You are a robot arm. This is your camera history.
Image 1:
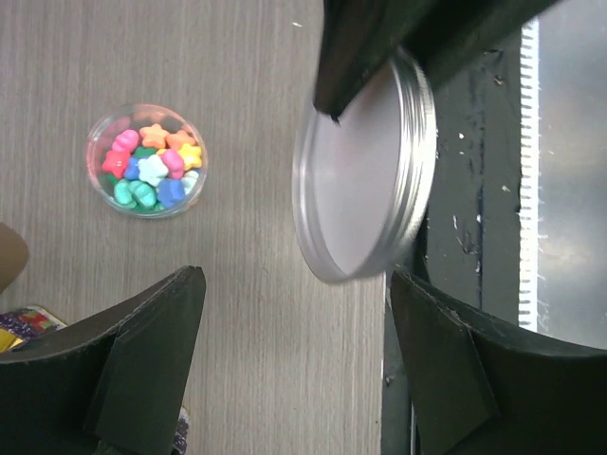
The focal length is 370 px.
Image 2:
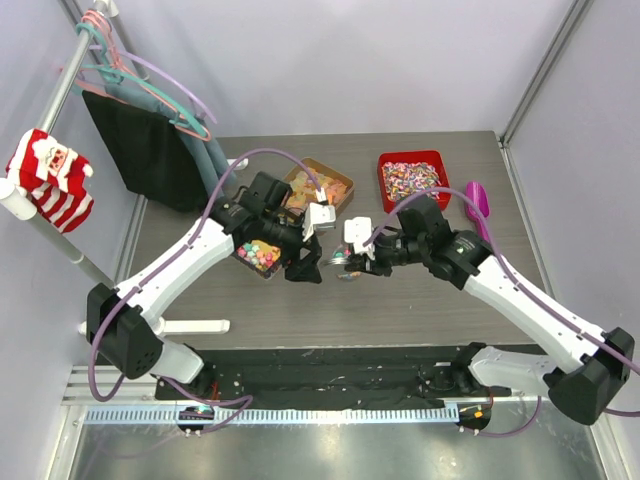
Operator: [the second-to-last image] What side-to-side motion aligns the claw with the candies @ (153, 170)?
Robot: 0.11 m to the left
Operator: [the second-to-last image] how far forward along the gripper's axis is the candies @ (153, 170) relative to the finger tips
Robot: 0.13 m
